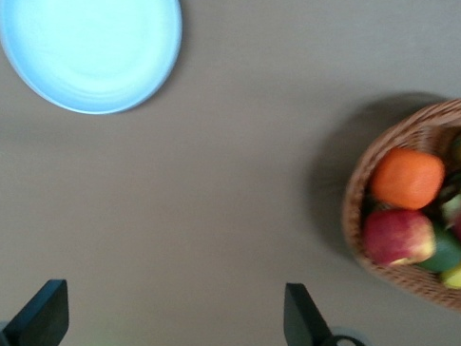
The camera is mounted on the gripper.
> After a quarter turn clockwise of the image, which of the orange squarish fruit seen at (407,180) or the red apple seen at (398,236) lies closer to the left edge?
The red apple.
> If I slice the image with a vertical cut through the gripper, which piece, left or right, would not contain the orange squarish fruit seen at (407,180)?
Left.
